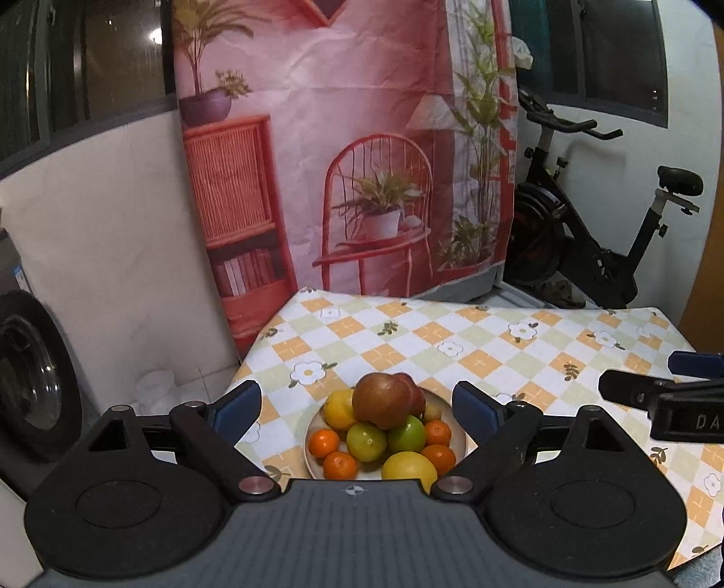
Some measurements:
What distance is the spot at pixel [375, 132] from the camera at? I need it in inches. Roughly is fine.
~34 inches

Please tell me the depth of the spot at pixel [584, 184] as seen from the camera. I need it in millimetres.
~1291 millimetres

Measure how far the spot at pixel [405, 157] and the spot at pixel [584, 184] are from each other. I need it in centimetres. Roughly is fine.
~103 centimetres

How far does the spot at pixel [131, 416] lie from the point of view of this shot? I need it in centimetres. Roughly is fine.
~8 centimetres

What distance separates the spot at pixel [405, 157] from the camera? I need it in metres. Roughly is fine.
~0.96 metres

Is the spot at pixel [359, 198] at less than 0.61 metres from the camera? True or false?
False

